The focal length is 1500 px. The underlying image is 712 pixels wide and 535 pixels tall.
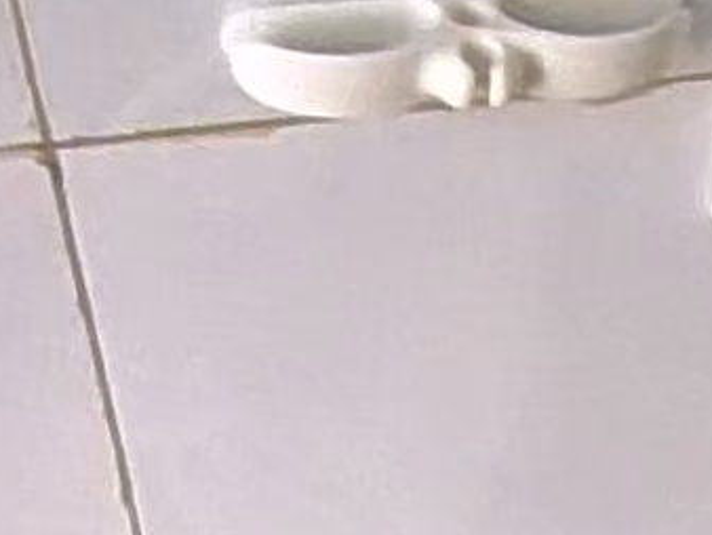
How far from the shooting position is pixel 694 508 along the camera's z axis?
43.9 cm

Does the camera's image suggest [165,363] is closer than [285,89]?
No

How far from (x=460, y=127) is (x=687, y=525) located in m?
0.178

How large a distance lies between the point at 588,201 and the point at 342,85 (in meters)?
0.079

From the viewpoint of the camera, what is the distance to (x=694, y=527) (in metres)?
0.446

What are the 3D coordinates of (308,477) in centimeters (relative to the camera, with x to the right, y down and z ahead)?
(-1.2, 5.5, 39.4)

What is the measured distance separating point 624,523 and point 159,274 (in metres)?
0.171

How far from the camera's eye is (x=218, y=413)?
1.227ft

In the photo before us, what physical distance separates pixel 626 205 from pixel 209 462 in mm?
126

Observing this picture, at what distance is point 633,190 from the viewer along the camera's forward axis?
344mm

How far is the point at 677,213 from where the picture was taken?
0.350m

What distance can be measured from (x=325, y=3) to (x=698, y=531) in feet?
0.747

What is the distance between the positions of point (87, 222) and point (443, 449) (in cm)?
11.7

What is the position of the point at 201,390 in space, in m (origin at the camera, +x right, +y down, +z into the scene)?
(-0.037, 0.030, 0.368)

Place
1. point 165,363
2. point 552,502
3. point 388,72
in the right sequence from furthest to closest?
point 552,502 → point 165,363 → point 388,72

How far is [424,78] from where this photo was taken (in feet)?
0.947

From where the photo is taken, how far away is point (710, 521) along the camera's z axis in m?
0.447

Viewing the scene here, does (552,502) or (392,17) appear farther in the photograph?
(552,502)

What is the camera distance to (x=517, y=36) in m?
0.291

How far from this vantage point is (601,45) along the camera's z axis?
0.972ft

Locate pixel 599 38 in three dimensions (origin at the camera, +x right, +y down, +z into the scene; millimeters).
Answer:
(48, -45, 296)

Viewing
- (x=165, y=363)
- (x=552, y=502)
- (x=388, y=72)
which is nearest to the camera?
(x=388, y=72)

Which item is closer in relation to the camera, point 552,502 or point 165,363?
point 165,363
